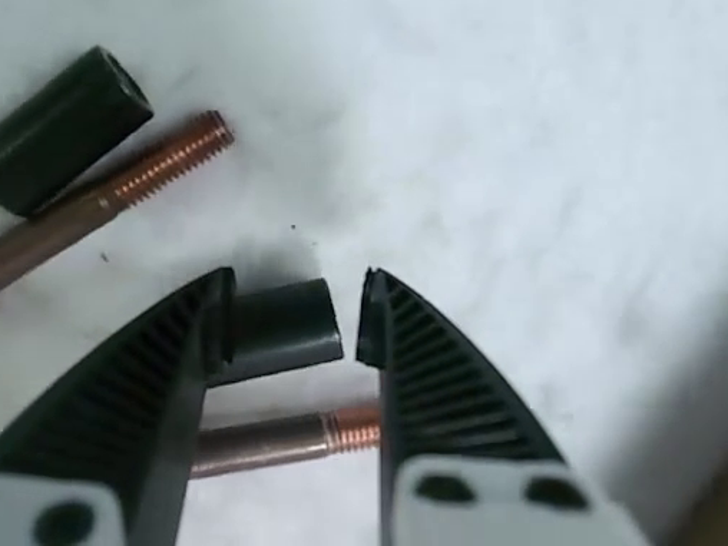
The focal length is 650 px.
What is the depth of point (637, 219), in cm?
14.2
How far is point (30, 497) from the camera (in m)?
0.075
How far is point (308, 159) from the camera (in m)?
0.140
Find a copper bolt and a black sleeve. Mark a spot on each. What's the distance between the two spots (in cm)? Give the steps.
Copper bolt: at (278, 439), depth: about 13.9 cm
Black sleeve: at (285, 328), depth: about 12.8 cm
Offset across the image: about 2.6 cm
Depth offset = 13.9 - 12.8 = 1.1 cm
Straight-line distance = sqrt(offset across the image^2 + depth offset^2) = sqrt(2.6^2 + 1.1^2) = 2.8 cm
